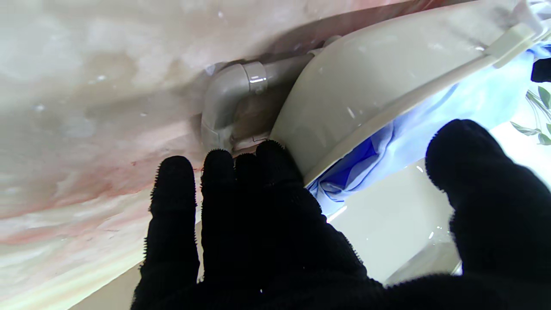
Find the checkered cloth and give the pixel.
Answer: Not in this picture
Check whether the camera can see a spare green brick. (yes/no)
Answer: No
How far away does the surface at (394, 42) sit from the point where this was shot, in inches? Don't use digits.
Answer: Four inches
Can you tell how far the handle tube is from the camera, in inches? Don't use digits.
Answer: Five inches
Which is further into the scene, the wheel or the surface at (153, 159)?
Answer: Not visible
